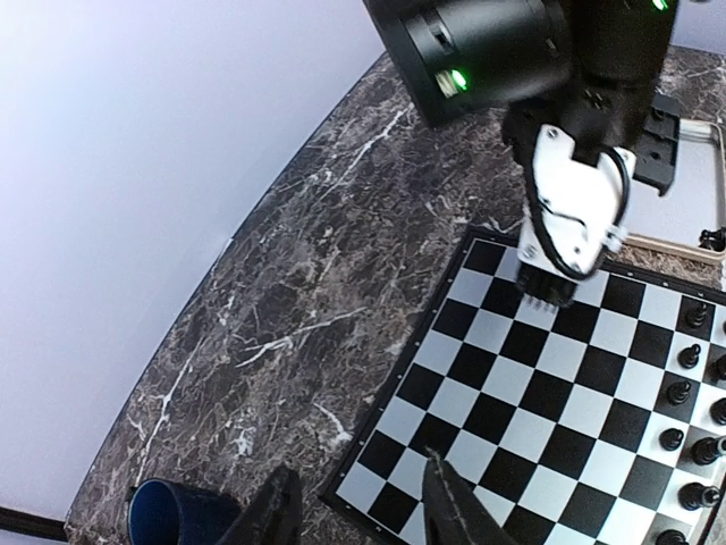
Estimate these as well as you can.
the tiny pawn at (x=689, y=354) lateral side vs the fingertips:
right
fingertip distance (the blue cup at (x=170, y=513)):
35.5 cm
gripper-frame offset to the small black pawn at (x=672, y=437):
20.7 cm to the right, then 8.5 cm down, then 6.0 cm forward
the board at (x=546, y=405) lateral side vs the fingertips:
right
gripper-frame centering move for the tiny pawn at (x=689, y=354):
23.2 cm to the right, then 4.5 cm down
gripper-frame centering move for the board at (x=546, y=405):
13.4 cm to the right, then 9.8 cm down
